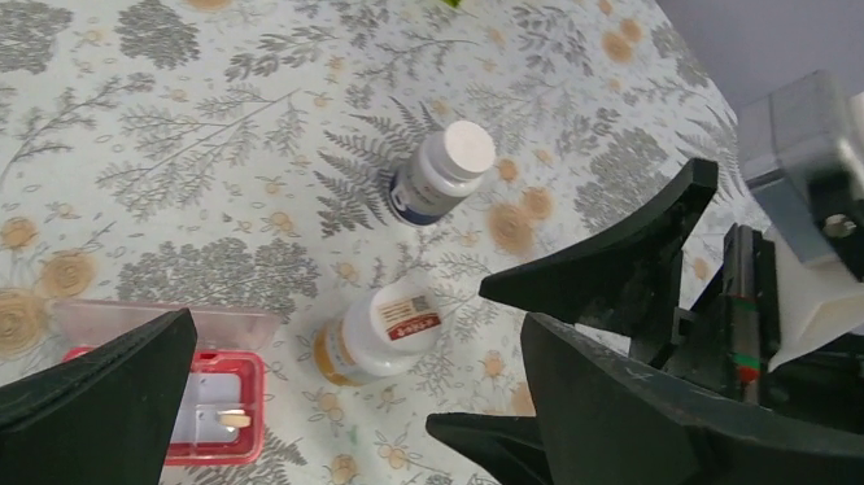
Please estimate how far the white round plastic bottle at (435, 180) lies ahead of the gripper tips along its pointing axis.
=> 20.0 cm
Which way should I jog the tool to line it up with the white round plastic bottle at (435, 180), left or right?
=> Right
